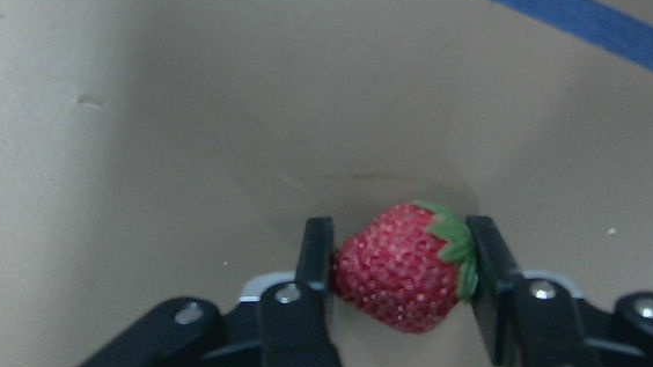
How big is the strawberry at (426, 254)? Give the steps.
Actual span ≈ 3.5 cm
Edge pixels: (358, 307), (465, 224)
Apparent span = √((465 − 358)² + (307 − 224)²) = 135 px
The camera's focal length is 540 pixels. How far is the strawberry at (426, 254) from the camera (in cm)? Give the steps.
Depth = focal length × actual span / apparent span = 540 × 3.5 / 135 = 14.0 cm
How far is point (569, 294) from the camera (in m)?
0.11
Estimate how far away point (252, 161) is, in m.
0.15
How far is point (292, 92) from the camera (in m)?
0.14
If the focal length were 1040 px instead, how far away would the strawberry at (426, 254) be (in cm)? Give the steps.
Depth = focal length × actual span / apparent span = 1040 × 3.5 / 135 = 27.0 cm
